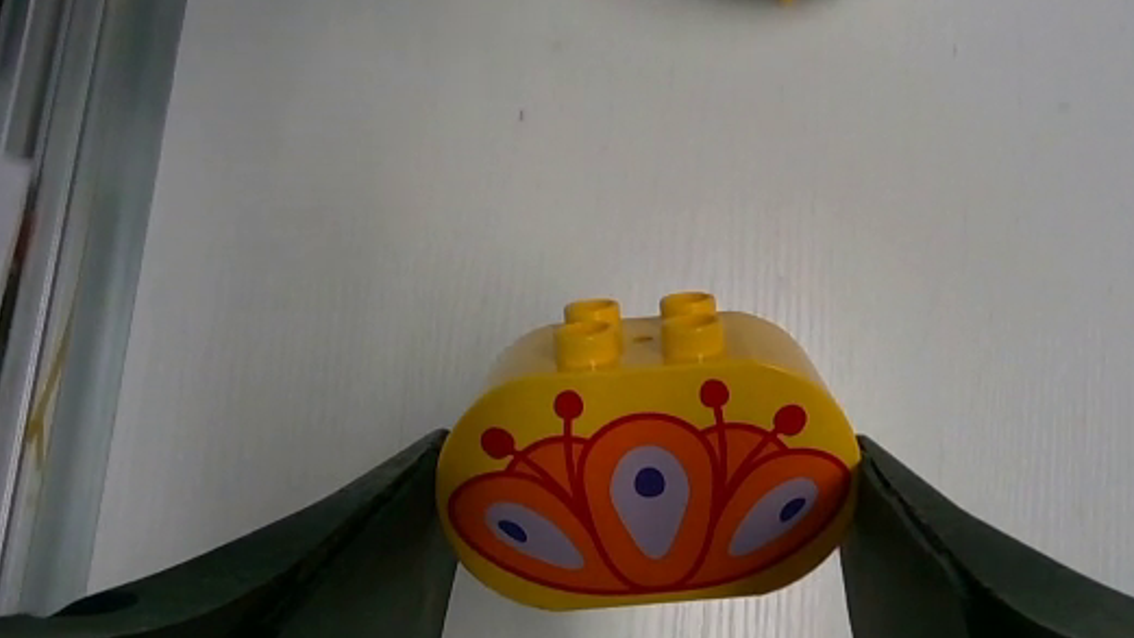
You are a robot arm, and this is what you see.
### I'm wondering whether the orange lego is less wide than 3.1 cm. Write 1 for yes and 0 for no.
0

